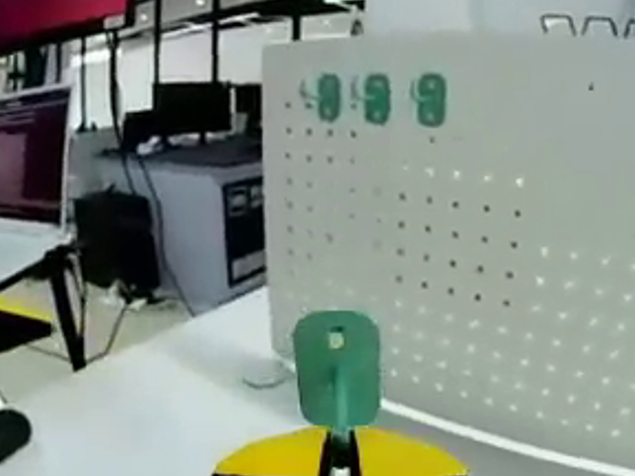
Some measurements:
**Question:** Tell me if the spot at (594, 80) is farther away than the green hook near (336, 369).
**Answer:** yes

**Question:** Measure how far the green hook near (336, 369) and the spot at (237, 274) are from each other.
**Answer:** about 2356 mm

**Question:** Tell me the distance between the camera and the white pegboard near (631, 274).
**Answer:** about 295 mm

**Question:** What is the depth value of the spot at (475, 179)?
**Answer:** about 358 mm

**Question:** distance camera the spot at (237, 274)
**Answer:** about 2445 mm

**Question:** How far apart, point to point, are the spot at (620, 391) and the white pegboard near (631, 274)?
**Answer:** about 106 mm

**Question:** What's the depth of the spot at (448, 446) in this frame?
**Answer:** about 410 mm

